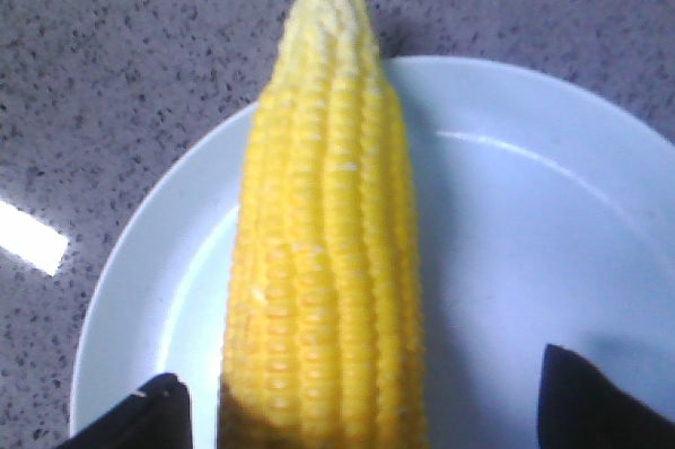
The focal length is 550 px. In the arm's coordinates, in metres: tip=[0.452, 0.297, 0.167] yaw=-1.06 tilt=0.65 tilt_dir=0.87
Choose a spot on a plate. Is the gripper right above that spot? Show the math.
Plate: pixel (572, 230)
Spot straight below the gripper: (371, 410)
Gap right in the image: about 0.047 m
Gap up in the image: about 0.045 m
Image right, in the arm's axes = (cos(yaw), sin(yaw)) = (cos(-1.06), sin(-1.06)) = (0.489, -0.872)
Image up, in the arm's axes = (-sin(yaw), cos(yaw)) = (0.872, 0.489)
Move = gap right * image right + gap up * image up = 0.047 * (0.489, -0.872) + 0.045 * (0.872, 0.489) = (0.062, -0.019) m
New position = tip + move = (0.452, 0.297) + (0.062, -0.019) = (0.514, 0.278) m
Length of the move = sqrt(0.062^2 + (-0.019)^2) = 0.065 m
Lined up (within 0.02 m)? 0.065 >= 0.02, so no
